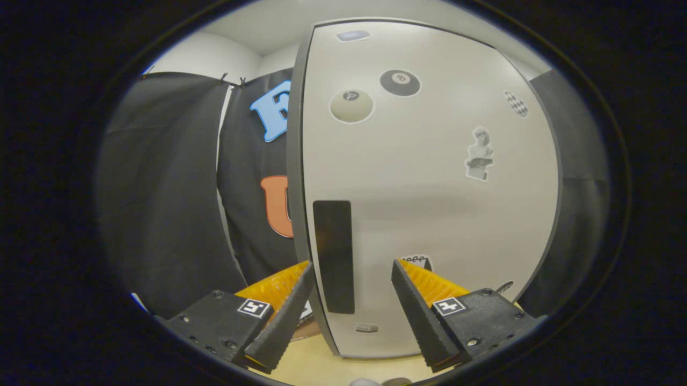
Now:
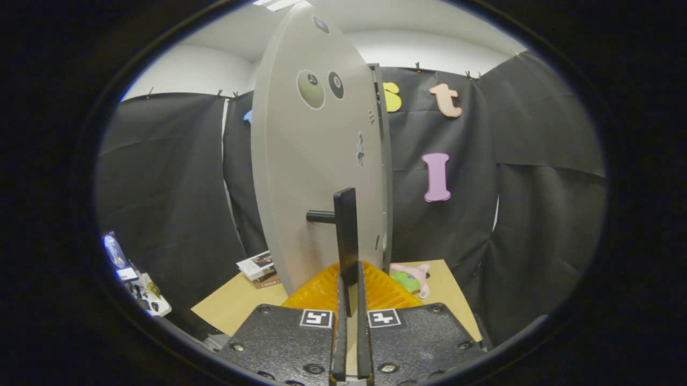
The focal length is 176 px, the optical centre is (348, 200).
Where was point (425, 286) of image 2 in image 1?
hidden
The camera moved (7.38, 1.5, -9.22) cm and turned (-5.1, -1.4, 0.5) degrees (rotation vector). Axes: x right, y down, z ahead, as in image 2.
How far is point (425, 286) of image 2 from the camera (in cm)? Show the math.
Same point in image 1: hidden, so can't triangulate
Depth by eye ≈ 18.0 cm
